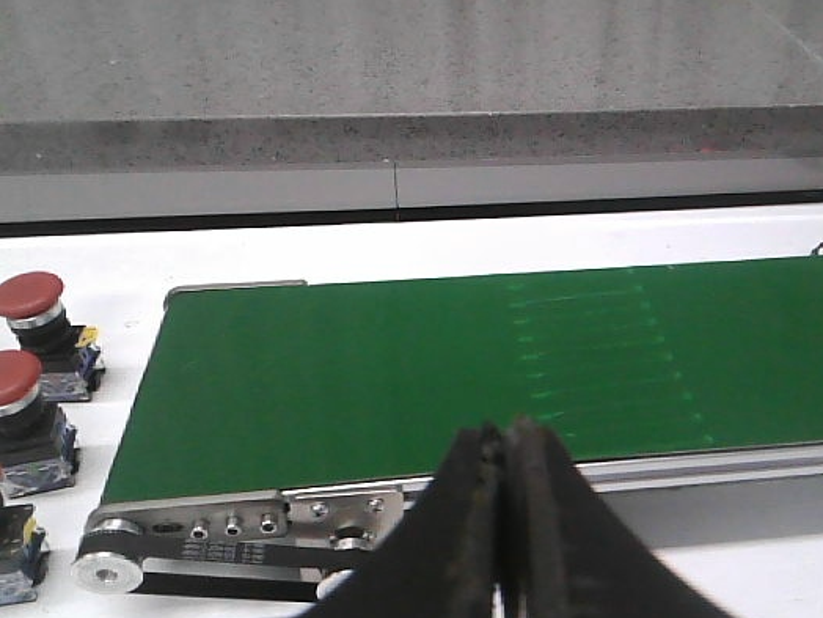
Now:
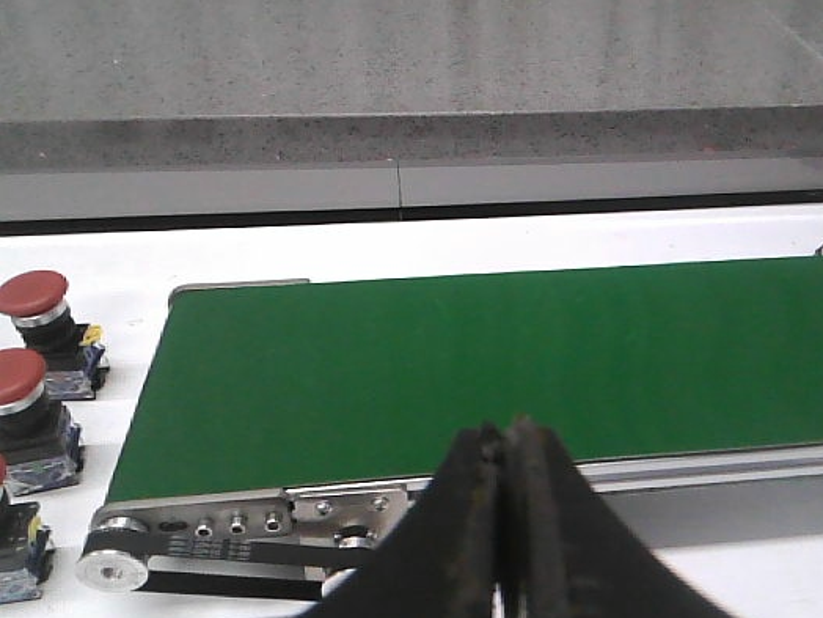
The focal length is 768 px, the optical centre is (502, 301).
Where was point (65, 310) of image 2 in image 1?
[60, 312]
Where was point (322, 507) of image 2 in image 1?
[318, 508]
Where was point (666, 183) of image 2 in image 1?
[663, 183]
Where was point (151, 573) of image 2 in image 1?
[146, 575]
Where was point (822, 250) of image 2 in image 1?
[818, 250]
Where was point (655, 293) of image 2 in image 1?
[652, 293]
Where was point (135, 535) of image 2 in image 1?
[130, 537]
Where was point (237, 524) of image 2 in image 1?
[233, 525]
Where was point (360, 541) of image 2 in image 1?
[356, 542]
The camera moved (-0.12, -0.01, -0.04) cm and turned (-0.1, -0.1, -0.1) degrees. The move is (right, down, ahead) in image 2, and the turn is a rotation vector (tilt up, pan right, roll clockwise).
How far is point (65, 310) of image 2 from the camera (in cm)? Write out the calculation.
Same point in image 1: (60, 312)
Lens distortion: small
Without the rotation = (60, 312) rotated by (0.1, 0.1, 0.1) degrees = (62, 310)
Disparity in x = 62 - 65 = -3 px, too small to triangulate
Estimated depth ≈ 43.9 cm
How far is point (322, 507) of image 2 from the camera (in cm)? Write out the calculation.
Same point in image 1: (318, 508)
Lens distortion: small
Without the rotation = (318, 508) rotated by (0.1, 0.1, 0.1) degrees = (319, 506)
Disparity in x = 319 - 322 = -3 px, too small to triangulate
Estimated depth ≈ 33.9 cm
